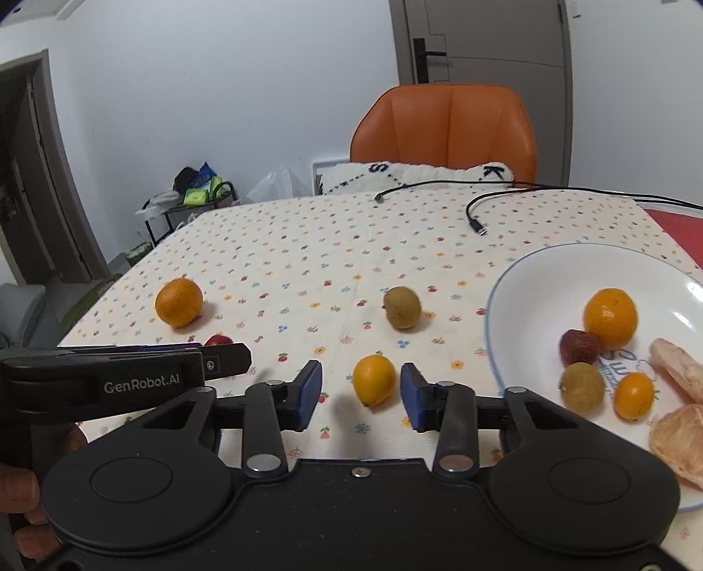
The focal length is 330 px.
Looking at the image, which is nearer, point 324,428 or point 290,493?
point 290,493

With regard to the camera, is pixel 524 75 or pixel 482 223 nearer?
pixel 482 223

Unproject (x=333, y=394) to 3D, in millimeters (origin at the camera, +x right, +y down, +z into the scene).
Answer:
(-16, 60, 182)

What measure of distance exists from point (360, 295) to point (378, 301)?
0.055ft

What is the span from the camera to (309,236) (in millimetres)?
365

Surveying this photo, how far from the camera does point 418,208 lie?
39.5 cm

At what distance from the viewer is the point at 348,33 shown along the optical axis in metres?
1.219

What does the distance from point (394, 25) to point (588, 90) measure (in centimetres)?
94.8

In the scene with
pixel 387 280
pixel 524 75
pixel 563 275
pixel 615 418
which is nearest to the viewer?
pixel 615 418

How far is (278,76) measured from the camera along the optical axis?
1.382m

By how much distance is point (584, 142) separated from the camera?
1.181 metres

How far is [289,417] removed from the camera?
0.308 feet

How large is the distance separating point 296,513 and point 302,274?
10.30 inches

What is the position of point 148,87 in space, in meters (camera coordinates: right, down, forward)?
(-1.316, -1.254, 1.412)

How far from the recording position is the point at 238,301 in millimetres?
274

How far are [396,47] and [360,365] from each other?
159.1 centimetres

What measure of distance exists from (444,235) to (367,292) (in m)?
0.119

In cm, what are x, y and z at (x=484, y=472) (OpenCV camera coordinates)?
(2.4, 3.6, 5.5)

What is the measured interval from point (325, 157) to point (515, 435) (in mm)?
1730

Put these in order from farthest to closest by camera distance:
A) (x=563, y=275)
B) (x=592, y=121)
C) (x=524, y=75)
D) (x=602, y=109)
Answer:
(x=524, y=75)
(x=592, y=121)
(x=602, y=109)
(x=563, y=275)

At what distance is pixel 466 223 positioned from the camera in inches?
13.52

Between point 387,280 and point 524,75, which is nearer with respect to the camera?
point 387,280

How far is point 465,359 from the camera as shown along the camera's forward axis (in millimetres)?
190
